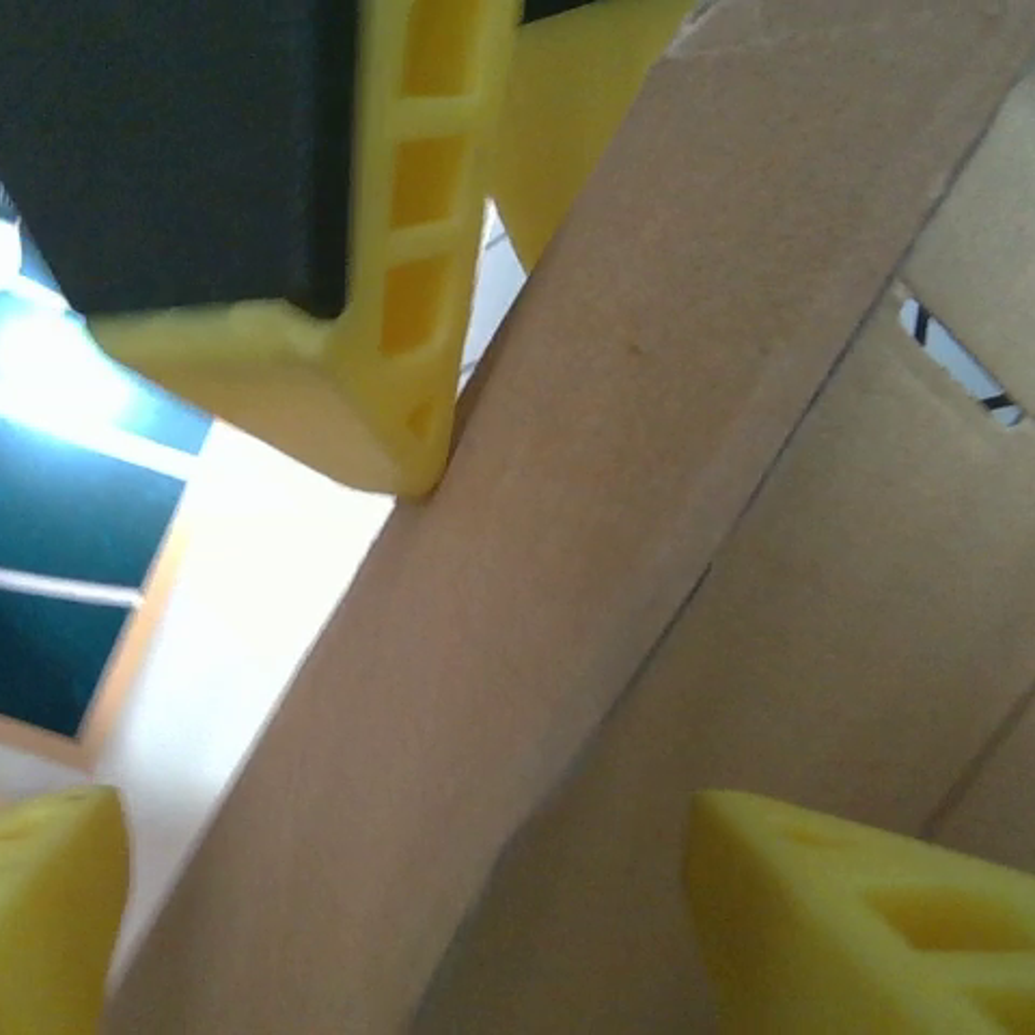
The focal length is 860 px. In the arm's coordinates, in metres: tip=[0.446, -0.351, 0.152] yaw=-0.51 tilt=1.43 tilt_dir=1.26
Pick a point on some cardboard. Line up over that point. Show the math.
Cardboard: pixel (667, 583)
Going straight down, the gripper lands at: (405, 832)
Offset right in the image ≈ 0.042 m
Offset up in the image ≈ 0.003 m
Image right, in the arm's axes = (cos(yaw), sin(yaw)) = (cos(-0.51), sin(-0.51)) = (0.873, -0.488)
Image up, in the arm's axes = (-sin(yaw), cos(yaw)) = (0.488, 0.873)
Move = offset right × image right + offset up × image up = 0.042 × (0.873, -0.488) + 0.003 × (0.488, 0.873) = (0.038, -0.018) m
Goal = tip + move = (0.446, -0.351) + (0.038, -0.018) = (0.484, -0.369) m
Distance to move = √(0.038² + (-0.018)²) = 0.042 m
Lined up before moving (within 0.02 m)? 0.042 ≥ 0.02, so no
